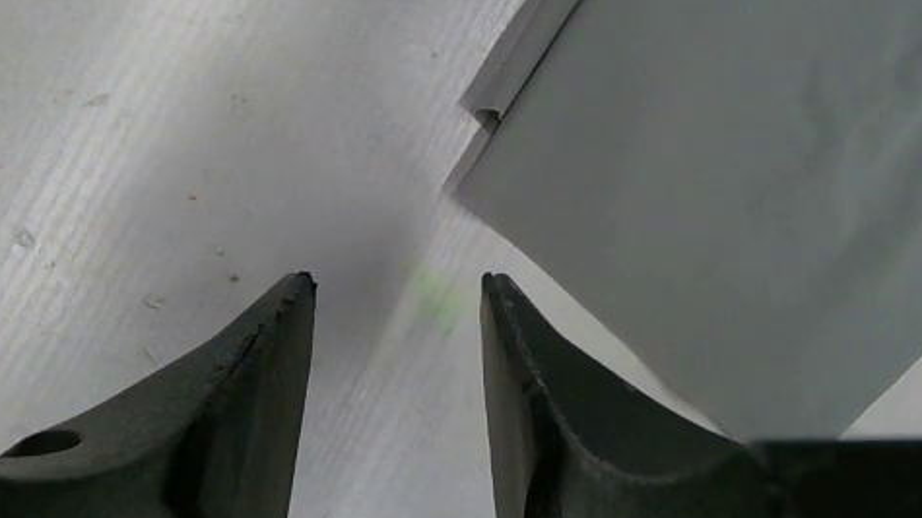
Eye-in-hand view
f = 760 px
the grey cloth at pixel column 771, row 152 lateral side vs the fingertips = Right.
forward end effector travel left to the grey cloth = 5.4 cm.
